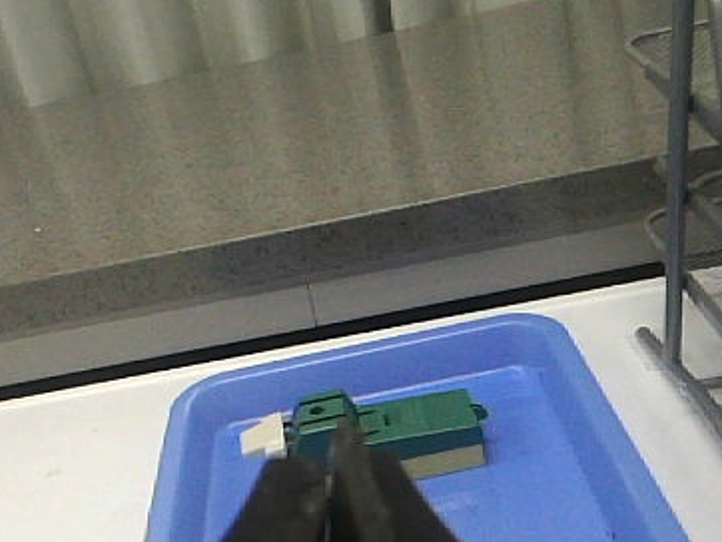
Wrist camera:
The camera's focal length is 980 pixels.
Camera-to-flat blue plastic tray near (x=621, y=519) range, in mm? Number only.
483
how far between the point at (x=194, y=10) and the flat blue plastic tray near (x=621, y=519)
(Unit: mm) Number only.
967
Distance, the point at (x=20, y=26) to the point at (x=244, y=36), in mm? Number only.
284
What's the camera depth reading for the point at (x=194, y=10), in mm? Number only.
1263
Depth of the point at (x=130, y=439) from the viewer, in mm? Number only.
669
